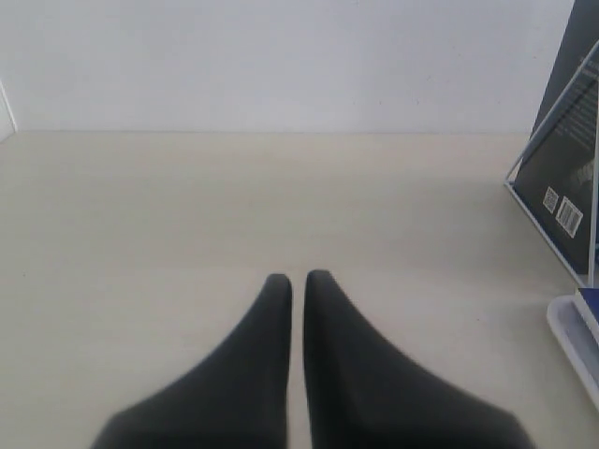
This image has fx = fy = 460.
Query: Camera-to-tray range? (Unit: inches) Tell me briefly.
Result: 13.5 inches from the camera.
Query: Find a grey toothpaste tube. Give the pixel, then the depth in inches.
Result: I can't spot any grey toothpaste tube.
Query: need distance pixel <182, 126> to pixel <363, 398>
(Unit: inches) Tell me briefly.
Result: I'd say 26.6 inches.
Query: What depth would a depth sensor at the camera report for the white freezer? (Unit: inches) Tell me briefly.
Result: I can't find the white freezer in this picture.
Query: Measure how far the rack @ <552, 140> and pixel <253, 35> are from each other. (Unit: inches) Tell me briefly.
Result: Just about 15.2 inches.
